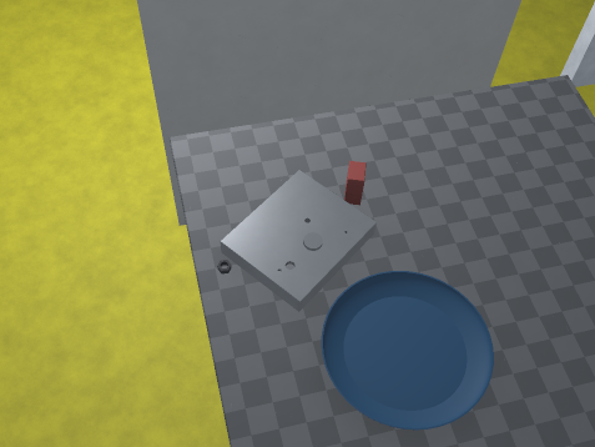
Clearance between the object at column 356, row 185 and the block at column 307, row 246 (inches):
0.6
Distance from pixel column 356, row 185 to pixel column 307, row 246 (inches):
5.4
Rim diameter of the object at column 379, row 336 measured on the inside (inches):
9.7
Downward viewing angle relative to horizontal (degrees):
55
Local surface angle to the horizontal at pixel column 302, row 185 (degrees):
0
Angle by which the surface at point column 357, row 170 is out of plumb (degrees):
90
